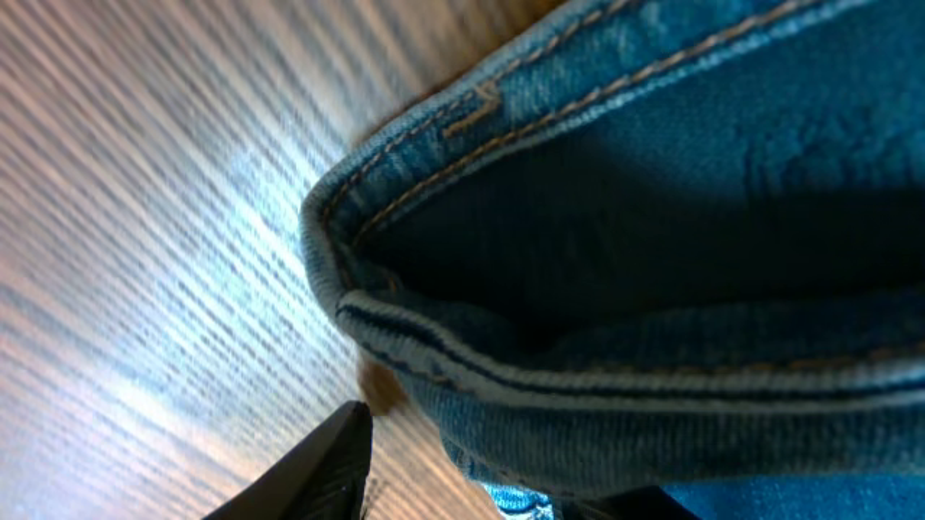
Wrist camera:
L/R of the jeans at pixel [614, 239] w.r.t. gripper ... Right.
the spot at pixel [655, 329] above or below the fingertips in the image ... Above.
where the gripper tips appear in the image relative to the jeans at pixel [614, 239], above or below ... Below.
